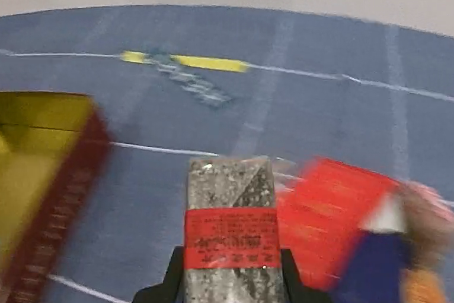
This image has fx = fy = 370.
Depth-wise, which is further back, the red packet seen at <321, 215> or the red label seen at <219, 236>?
red packet
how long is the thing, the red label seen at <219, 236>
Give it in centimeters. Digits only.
2.5
